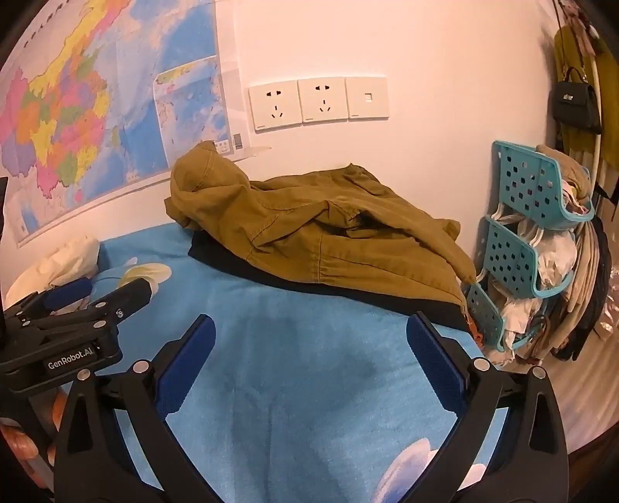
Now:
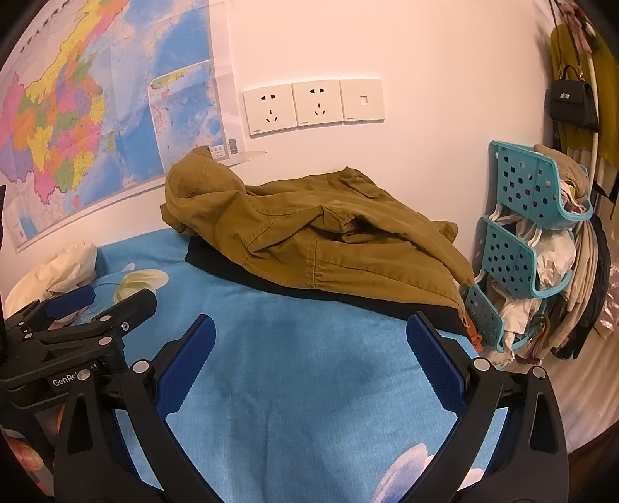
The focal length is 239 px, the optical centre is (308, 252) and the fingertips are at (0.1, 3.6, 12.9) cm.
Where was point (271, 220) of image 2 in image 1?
[276, 215]
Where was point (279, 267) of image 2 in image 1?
[284, 261]
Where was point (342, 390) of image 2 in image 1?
[346, 385]
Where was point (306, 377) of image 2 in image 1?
[310, 371]
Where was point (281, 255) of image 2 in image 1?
[285, 249]
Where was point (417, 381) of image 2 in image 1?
[421, 376]
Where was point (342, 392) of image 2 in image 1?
[346, 387]
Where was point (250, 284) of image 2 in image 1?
[254, 278]
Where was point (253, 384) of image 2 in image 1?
[257, 377]
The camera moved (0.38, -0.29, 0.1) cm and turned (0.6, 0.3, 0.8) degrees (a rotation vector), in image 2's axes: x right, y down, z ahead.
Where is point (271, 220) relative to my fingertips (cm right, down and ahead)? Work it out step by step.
Same point in image 1: (276, 215)
Lens distortion: small
Corrected for the turn = (276, 215) rotated by (-0.6, -0.3, -0.8) degrees = (274, 218)
Parallax in x = 274 - 271 = 3 px, too small to triangulate
Estimated depth ~ 26.9 cm
Right of the camera = (x - centre x) * depth / focal length = (271 - 308) * 26.9 / 239 = -4.2 cm
Down from the camera = (y - centre y) * depth / focal length = (220 - 252) * 26.9 / 239 = -3.6 cm
From the fingertips = (right, down, depth) - fingertips = (-4.2, -3.6, 26.9) - (0.1, 3.6, 12.9) = (-4.3, -7.2, 14.0) cm
Between the fingers? no
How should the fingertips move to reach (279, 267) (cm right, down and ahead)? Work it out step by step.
Same point in image 1: (284, 261)
Lens distortion: small
Corrected for the turn = (284, 261) rotated by (-0.6, -0.3, -0.8) degrees = (283, 264)
Parallax in x = 283 - 279 = 4 px, too small to triangulate
Estimated depth ~ 26.3 cm
Right of the camera = (x - centre x) * depth / focal length = (279 - 308) * 26.3 / 239 = -3.2 cm
Down from the camera = (y - centre y) * depth / focal length = (267 - 252) * 26.3 / 239 = 1.7 cm
From the fingertips = (right, down, depth) - fingertips = (-3.2, 1.7, 26.3) - (0.1, 3.6, 12.9) = (-3.3, -1.9, 13.4) cm
Between the fingers? no
